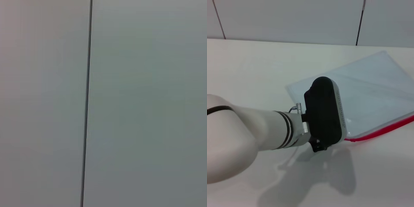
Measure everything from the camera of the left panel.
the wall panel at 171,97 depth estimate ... 36.4 cm
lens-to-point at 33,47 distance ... 42.1 cm
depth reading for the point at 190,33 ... 37.5 cm
